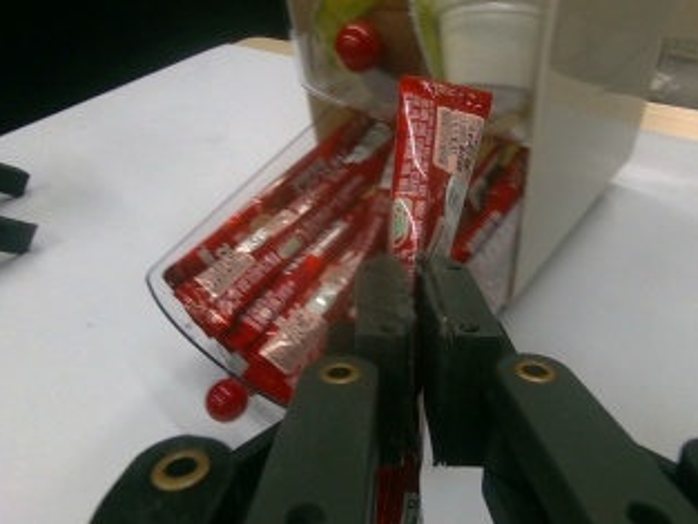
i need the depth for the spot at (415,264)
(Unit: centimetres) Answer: 10.7 cm
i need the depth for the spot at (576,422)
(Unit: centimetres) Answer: 5.8 cm
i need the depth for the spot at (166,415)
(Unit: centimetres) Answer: 23.4 cm
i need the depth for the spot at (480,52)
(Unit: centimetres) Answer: 16.8 cm
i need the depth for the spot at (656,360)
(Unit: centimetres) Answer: 21.9 cm
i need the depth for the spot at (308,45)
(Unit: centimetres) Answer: 22.0 cm
